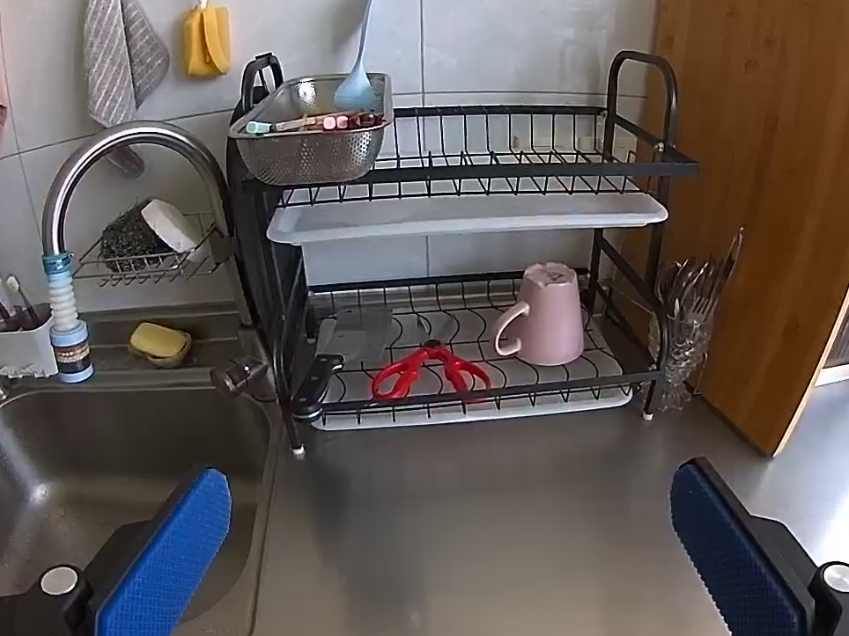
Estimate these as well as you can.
Operator: To slide the wooden board seen at [793, 82] toward the centre of the photo, which side of it should I push, right or left?
Robot: right
Operator: If one sentence says the dish rack seen at [552, 165] is not left of centre and another says the dish rack seen at [552, 165] is not right of centre, which sentence is wrong, the second or the first?
Robot: the second
